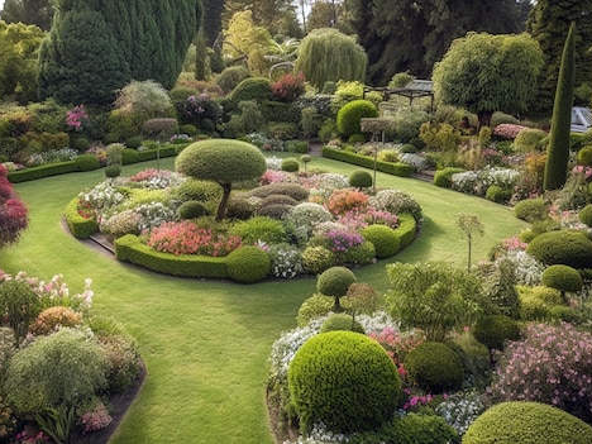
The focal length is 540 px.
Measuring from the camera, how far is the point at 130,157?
2459cm

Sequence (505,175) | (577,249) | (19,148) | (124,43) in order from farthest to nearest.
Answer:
(124,43)
(19,148)
(505,175)
(577,249)

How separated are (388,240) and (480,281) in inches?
169

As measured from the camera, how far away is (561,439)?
560 centimetres

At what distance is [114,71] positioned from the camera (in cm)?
2879

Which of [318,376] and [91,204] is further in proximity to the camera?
[91,204]

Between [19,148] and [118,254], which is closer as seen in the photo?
[118,254]

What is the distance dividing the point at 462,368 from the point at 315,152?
2122cm

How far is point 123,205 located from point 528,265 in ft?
36.1

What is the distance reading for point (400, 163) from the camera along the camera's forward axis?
23.7 metres

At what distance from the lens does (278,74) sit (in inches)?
1592

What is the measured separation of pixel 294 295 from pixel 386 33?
120 ft

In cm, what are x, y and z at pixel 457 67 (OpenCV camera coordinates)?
(725, -697, 2479)

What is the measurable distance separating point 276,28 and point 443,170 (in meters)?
44.1

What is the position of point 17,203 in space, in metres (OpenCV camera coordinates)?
(-5.84, -0.40, 10.94)

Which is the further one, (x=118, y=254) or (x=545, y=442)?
(x=118, y=254)

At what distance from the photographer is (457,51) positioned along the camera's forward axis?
2513 cm

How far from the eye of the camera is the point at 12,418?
714cm

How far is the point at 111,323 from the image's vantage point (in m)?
9.80

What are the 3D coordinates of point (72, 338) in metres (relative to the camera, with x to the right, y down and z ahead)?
(-3.19, 1.66, 7.52)

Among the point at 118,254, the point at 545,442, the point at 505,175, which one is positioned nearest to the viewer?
the point at 545,442

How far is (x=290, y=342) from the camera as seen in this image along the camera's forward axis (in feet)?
29.6

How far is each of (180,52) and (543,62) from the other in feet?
67.0
